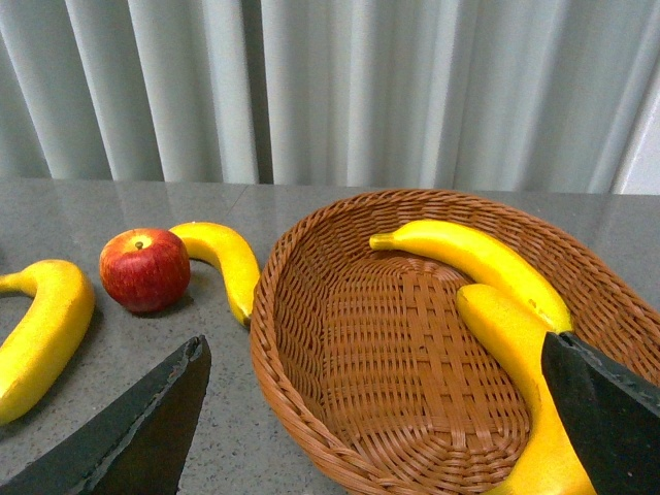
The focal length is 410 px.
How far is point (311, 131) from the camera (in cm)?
62.5
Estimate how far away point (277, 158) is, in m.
0.623
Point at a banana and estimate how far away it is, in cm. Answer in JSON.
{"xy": [35, 353], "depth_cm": 27.1}
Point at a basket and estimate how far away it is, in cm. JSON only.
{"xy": [374, 375], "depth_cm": 28.1}
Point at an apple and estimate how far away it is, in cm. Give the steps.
Location: (142, 262)
Edge pixels: (137, 229), (153, 311)
Span in the image = √((153 − 137)² + (311 − 229)²) = 84 px
True span ≈ 7.1 cm
Depth = focal length × true span ÷ span in the image = 410 × 7.1 ÷ 84 = 34.7 cm
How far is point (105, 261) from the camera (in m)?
0.331
